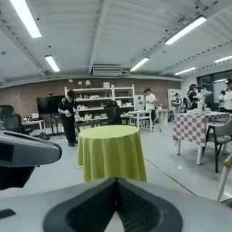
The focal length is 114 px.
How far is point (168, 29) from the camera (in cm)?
225.2
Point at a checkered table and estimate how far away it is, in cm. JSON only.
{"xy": [202, 125], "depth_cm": 137.0}
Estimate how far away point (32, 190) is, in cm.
118.0
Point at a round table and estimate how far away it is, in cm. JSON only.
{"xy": [112, 150], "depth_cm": 88.3}
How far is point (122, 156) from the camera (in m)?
0.890
